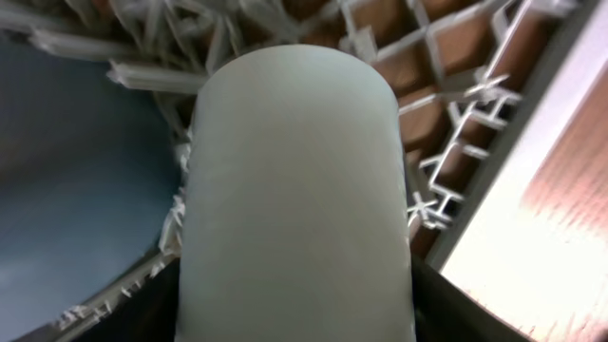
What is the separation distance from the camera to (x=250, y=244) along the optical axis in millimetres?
72

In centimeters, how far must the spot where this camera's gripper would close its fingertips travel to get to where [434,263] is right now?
14.6

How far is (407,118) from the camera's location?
0.644 ft

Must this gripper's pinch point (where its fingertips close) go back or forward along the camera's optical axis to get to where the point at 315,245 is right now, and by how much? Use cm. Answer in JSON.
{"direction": "back", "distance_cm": 2.4}

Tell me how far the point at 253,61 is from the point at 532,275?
23.3cm

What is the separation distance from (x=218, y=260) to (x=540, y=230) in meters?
0.217

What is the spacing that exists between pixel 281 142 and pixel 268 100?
13 millimetres

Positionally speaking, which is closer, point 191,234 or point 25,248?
point 191,234

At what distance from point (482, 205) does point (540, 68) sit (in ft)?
0.276

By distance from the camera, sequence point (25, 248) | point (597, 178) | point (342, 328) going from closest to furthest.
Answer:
1. point (342, 328)
2. point (25, 248)
3. point (597, 178)

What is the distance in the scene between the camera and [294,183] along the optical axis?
0.245 ft

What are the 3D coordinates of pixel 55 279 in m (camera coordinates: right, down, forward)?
(-0.100, 0.045, 0.124)

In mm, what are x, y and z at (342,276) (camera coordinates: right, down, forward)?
(9, 25, 70)

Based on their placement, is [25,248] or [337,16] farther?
[337,16]

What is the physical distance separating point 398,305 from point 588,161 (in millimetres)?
189

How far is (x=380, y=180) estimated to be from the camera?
0.270 ft

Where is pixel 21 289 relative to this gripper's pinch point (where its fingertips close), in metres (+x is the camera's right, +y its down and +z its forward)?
(-0.105, 0.010, 0.020)

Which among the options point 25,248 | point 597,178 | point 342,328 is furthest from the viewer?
point 597,178

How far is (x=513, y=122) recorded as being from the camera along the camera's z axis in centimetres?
17.8

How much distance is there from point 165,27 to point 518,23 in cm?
22.3

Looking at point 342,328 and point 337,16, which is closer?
point 342,328

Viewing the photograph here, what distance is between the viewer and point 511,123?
17.9cm

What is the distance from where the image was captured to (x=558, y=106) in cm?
16.9

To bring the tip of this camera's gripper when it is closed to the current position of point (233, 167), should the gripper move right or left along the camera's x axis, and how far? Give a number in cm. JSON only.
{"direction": "left", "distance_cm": 1.7}

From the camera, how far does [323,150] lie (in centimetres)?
7.7

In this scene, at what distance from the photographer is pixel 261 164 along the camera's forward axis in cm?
7.7

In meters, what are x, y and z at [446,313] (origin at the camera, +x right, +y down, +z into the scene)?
(0.036, 0.036, 0.076)
